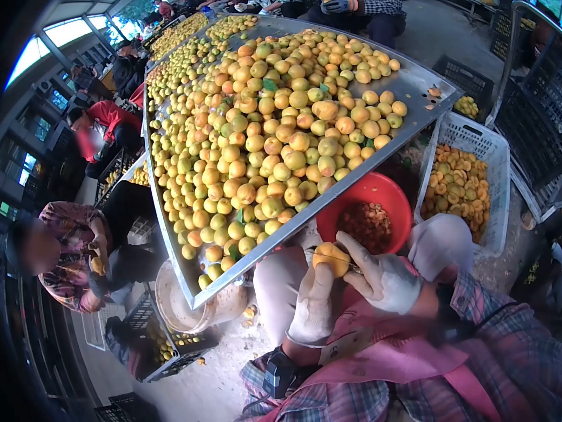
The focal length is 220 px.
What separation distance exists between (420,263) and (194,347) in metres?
0.96

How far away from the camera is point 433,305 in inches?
9.02

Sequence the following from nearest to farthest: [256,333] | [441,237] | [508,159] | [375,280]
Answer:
[375,280] < [441,237] < [508,159] < [256,333]

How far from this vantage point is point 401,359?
18.7 centimetres

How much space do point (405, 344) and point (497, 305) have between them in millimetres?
170

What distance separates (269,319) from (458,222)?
1.553 ft

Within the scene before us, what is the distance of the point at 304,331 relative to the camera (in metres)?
0.26

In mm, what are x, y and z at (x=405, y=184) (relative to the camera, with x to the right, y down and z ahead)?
(578, -128, 886)

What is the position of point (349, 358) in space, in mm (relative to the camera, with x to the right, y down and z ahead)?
(92, 215, 248)

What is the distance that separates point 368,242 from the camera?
29.55 inches

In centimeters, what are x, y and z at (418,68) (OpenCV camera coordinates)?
(46.7, -51.6, 52.4)

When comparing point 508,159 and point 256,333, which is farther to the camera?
point 256,333

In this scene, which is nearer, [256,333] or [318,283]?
[318,283]

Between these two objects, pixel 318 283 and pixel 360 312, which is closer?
pixel 318 283

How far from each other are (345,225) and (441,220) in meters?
0.45

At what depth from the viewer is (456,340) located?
0.600 ft

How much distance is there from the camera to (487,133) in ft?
1.73

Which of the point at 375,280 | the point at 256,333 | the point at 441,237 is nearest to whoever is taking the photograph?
the point at 375,280

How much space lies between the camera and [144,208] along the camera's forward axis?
1148mm

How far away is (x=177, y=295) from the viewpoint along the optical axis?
80.4 centimetres

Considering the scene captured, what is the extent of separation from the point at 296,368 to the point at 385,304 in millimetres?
152

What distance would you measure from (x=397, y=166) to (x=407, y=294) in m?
0.77

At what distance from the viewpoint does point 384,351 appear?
0.700ft
